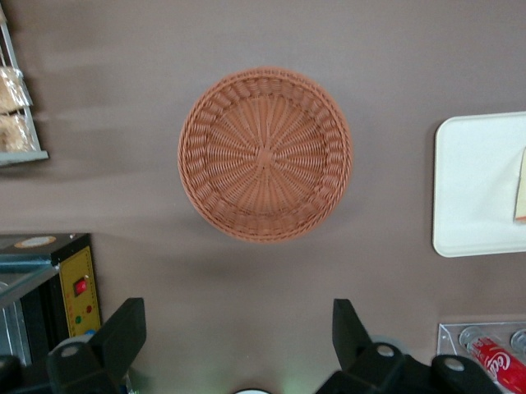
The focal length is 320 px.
The width across the reddish-brown wicker basket works out to 29.1 cm.
Measured in 3D, the distance from the tray at pixel x=479, y=149 to the reddish-brown wicker basket at pixel x=265, y=143 is 39.5 cm.
The estimated depth of the reddish-brown wicker basket from the camera is 57.1 cm.
The tray at pixel x=479, y=149 appears at a camera distance of 58.5 cm.
